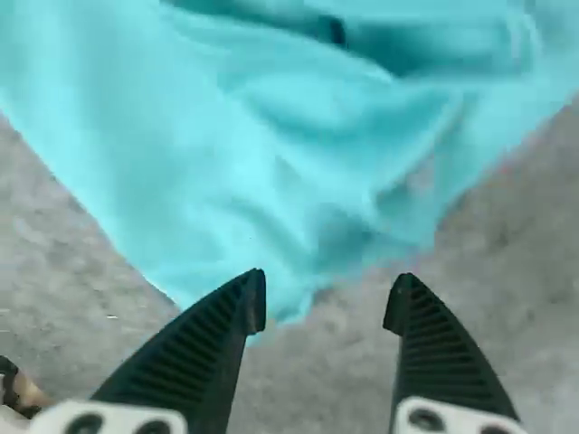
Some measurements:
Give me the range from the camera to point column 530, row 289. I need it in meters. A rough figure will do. 0.18
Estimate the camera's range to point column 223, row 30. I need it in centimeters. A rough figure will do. 14
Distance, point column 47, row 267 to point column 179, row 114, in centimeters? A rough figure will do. 10
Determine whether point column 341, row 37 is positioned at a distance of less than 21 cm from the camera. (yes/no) Yes
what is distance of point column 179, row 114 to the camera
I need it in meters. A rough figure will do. 0.15
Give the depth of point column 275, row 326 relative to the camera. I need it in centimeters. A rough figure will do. 20
